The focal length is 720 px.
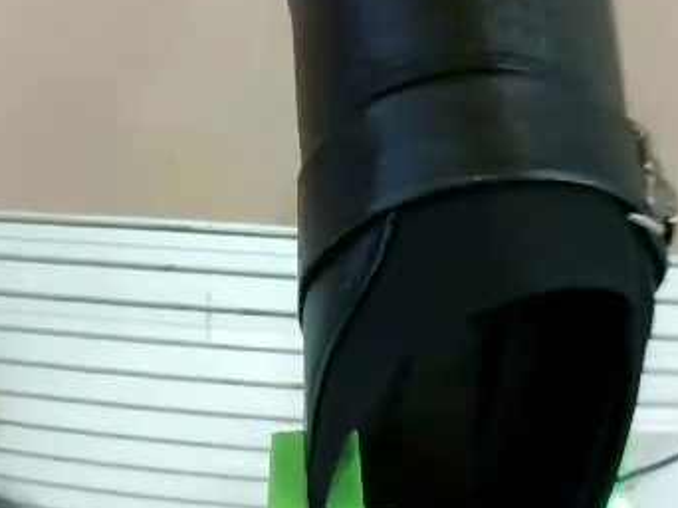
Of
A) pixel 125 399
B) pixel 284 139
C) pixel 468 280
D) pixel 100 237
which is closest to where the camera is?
pixel 468 280

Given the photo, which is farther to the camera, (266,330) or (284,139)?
(266,330)

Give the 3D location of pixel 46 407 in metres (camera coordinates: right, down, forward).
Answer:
(-0.242, 0.127, 0.554)

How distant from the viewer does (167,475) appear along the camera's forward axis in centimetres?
57.4

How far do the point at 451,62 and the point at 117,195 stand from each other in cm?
27.3

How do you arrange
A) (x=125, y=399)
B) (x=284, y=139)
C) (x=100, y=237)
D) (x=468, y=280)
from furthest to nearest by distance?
(x=125, y=399) → (x=100, y=237) → (x=284, y=139) → (x=468, y=280)

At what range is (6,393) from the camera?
55.1 cm

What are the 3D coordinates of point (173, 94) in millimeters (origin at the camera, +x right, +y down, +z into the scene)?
(-79, -77, 335)

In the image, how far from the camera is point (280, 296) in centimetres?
51.8

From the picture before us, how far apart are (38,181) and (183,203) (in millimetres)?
78

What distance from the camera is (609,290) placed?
10.3 cm

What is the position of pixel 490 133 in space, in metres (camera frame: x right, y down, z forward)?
(0.023, -0.018, 0.106)

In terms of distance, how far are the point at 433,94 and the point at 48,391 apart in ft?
1.72

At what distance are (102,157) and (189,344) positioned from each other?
221 mm

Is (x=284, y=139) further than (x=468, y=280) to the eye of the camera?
Yes

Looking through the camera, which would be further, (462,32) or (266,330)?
(266,330)

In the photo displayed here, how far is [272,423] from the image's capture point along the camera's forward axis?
0.56 meters

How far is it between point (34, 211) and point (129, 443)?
276 mm

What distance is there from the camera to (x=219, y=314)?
1.720 ft

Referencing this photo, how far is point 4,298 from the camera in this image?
1.712ft

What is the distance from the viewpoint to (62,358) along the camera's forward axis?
0.54 metres

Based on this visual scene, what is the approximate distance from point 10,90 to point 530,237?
0.31m

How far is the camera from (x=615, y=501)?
21.57 inches
